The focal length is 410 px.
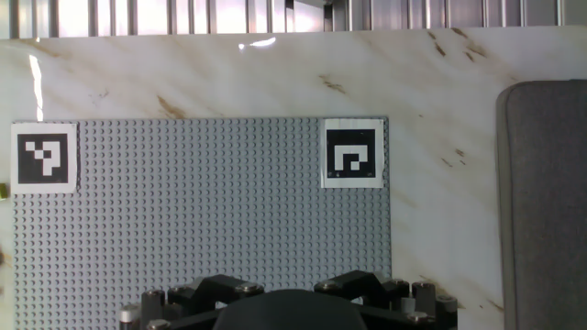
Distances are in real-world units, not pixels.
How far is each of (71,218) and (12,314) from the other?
0.12 meters

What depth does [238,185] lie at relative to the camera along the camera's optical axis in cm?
42.5

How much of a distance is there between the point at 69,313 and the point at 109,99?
22.1 centimetres

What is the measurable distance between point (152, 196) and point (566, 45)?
17.97 inches

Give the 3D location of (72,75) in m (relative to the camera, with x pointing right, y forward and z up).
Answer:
(-0.227, 0.424, 0.087)

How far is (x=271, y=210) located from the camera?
0.43m

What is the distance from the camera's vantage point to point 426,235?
430mm

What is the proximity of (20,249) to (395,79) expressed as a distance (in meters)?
0.42

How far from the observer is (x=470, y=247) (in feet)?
1.41

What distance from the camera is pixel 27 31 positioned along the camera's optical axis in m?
0.43

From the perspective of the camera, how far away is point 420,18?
43.5 centimetres

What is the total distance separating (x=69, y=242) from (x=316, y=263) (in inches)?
9.95

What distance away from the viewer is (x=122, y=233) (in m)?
0.42

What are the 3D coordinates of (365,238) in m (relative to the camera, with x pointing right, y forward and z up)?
(0.071, 0.427, -0.080)

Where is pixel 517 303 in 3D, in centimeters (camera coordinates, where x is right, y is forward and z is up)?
(22.1, 41.6, -14.2)

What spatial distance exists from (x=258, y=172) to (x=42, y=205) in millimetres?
221

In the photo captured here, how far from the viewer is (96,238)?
0.42 meters

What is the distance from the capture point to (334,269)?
425 mm
